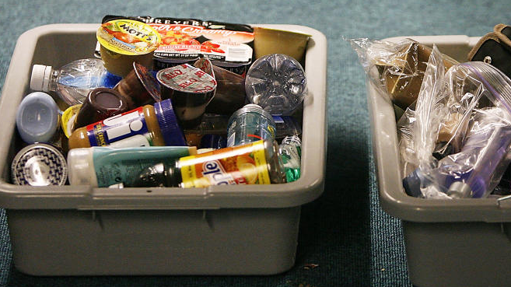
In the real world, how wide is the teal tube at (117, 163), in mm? 42 millimeters.
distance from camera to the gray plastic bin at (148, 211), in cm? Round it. 132 centimeters.
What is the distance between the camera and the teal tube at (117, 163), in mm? 1337 millimeters.
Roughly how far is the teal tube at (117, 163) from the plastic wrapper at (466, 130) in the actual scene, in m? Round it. 0.42 meters.
